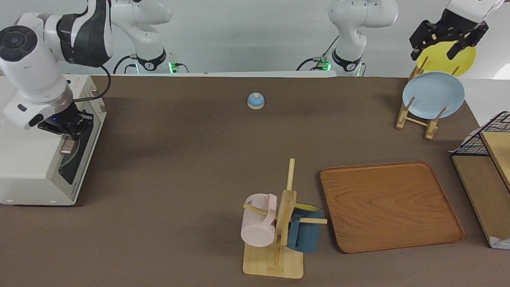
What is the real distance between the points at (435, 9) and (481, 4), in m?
1.422
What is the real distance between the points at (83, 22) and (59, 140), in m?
0.350
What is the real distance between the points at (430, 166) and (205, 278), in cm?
79.1
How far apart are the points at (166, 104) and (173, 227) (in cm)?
47.7
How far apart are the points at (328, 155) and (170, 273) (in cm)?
60.5
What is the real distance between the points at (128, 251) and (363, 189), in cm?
71.3
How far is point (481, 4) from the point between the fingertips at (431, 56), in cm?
20.6
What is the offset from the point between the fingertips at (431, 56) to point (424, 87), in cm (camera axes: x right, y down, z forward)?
16.0, 2.4, 31.0
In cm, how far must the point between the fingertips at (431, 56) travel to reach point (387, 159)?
38.5
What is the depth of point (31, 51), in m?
0.536
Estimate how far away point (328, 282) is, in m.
0.803
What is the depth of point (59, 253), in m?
0.837
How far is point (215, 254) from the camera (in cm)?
84.3
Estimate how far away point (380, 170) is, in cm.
99.5
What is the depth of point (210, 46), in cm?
187.3
